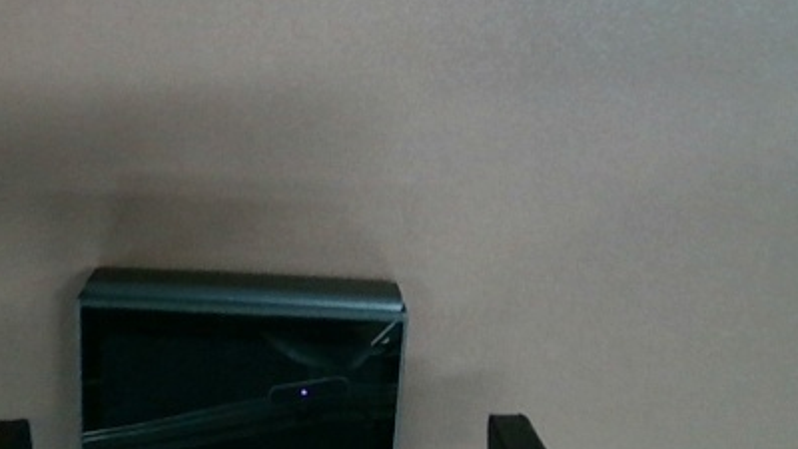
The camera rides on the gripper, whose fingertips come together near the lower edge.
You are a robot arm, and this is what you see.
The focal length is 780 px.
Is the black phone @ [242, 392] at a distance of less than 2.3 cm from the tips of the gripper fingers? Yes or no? Yes
